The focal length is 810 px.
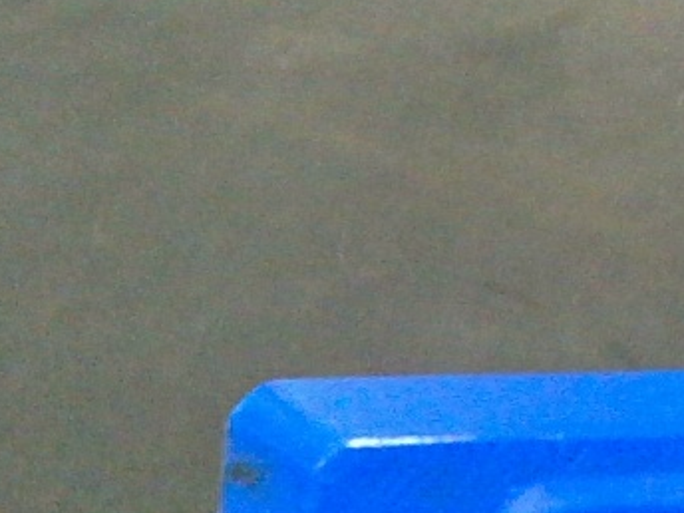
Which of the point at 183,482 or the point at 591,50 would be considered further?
the point at 591,50

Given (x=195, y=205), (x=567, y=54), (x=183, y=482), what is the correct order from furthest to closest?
(x=567, y=54) > (x=195, y=205) > (x=183, y=482)

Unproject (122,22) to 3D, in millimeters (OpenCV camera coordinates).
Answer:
(-175, -187, 704)

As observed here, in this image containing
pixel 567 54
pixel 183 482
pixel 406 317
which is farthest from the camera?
pixel 567 54

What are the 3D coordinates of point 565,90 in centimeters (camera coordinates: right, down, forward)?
(16.1, -12.0, 57.9)

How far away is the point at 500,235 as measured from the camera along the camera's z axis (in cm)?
44.7

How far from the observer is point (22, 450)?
1.151ft

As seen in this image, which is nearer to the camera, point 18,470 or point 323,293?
point 18,470

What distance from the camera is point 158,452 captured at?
1.131 ft

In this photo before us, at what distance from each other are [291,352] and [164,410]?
0.206 feet

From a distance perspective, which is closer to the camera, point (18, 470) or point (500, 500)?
point (500, 500)

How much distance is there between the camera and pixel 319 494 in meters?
0.068

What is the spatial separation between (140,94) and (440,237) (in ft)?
0.879

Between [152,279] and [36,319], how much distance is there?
5.8 centimetres

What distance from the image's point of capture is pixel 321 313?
1.332ft

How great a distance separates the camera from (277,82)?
0.608 m

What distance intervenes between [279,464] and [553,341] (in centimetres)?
32.5

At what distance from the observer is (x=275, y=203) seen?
48.6 cm

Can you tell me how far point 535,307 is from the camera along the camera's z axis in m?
0.398

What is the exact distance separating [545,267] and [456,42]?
0.287 m

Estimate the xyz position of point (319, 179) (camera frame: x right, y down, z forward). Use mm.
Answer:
(-13, -45, 503)

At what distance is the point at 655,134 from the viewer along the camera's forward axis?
52.7cm

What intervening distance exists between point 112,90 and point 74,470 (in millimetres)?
342
